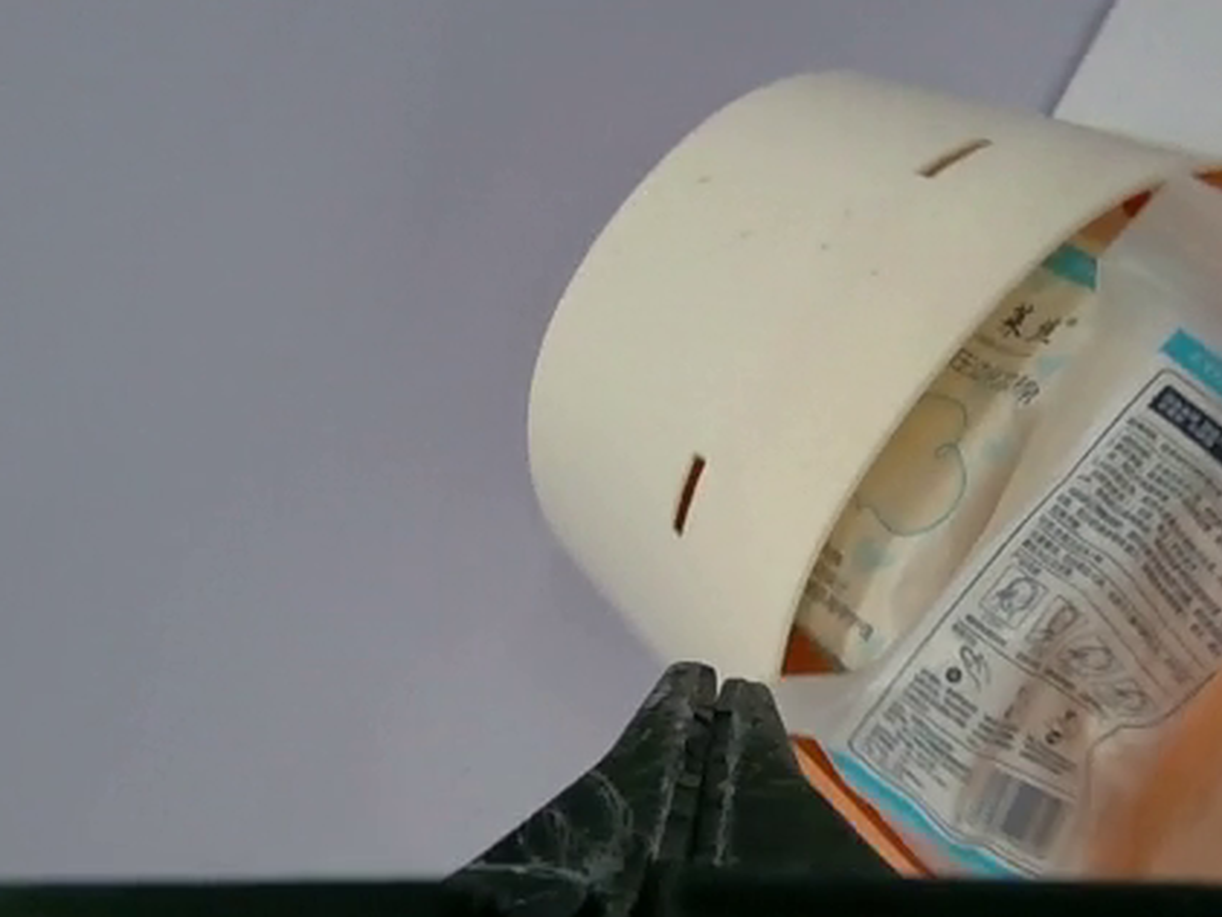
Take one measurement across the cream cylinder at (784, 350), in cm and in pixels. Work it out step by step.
Real span ≈ 19.0 cm
Edge pixels: (581, 562), (1014, 113)
Span in pixels = √((1014 − 581)² + (562 − 113)²) = 624 px
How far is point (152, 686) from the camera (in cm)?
39.2
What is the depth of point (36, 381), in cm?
34.0
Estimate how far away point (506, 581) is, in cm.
47.9
